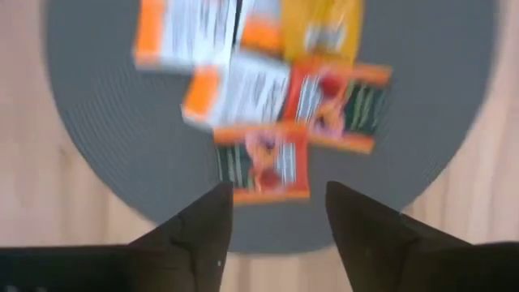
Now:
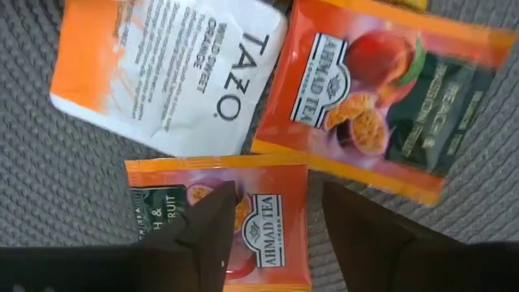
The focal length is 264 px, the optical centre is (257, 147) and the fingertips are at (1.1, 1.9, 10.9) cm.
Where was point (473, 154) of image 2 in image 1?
[385, 125]
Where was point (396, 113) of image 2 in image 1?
[344, 109]
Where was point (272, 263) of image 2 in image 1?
[289, 178]
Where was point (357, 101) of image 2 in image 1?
[325, 106]
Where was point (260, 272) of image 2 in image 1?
[283, 184]
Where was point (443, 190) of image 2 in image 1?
[374, 145]
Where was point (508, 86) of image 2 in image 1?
[394, 93]
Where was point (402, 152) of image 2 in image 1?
[350, 128]
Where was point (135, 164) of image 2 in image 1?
[219, 130]
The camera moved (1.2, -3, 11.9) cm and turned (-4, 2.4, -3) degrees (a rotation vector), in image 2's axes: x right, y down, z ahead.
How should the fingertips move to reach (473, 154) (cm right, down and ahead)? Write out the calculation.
Match in image 1: (385, 125)
Lens distortion: small
Corrected for the turn = (385, 125) rotated by (4, -2.4, 3) degrees = (374, 113)
Parallax in x = 374 - 473 = -99 px
Pixels from centre = 374 - 257 = 117 px
Depth = (focal length · move right - pixels from centre · move ahead) / parallax = (264 · 1.2 - 117 · 11.9) / (-99) = (316.8 - 1392.3) / (-99) = -1075.5 / (-99) = 10.9 cm
Right of the camera ≈ 9.1 cm
Down from the camera ≈ 0.3 cm
From the fingertips = (right, down, depth) - fingertips = (9.1, 0.3, 10.9) - (1.1, 1.9, 10.9) = (8.0, -1.6, 0.0) cm
Between the fingers? no
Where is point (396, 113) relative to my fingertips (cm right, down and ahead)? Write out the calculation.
Match in image 1: (344, 109)
Lens distortion: small
Corrected for the turn = (344, 109) rotated by (4, -2.4, 3) degrees = (335, 95)
Parallax in x = 335 - 396 = -61 px
Pixels from centre = 335 - 257 = 78 px
Depth = (focal length · move right - pixels from centre · move ahead) / parallax = (264 · 1.2 - 78 · 11.9) / (-61) = (316.8 - 928.2) / (-61) = -611.4 / (-61) = 10.0 cm
Right of the camera = (x - centre x) · depth / focal length = (396 - 257) · 10.0 / 264 = 5.3 cm
Down from the camera = (y - centre y) · depth / focal length = (113 - 147) · 10.0 / 264 = -1.3 cm
From the fingertips = (right, down, depth) - fingertips = (5.3, -1.3, 10.0) - (1.1, 1.9, 10.9) = (4.2, -3.2, -0.9) cm
Between the fingers? no
